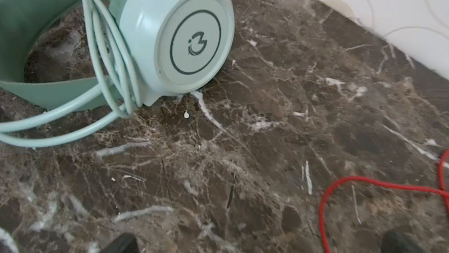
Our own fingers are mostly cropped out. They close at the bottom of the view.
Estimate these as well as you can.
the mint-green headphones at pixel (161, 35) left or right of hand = Left
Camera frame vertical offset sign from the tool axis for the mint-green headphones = Up
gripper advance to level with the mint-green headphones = 10.8 centimeters
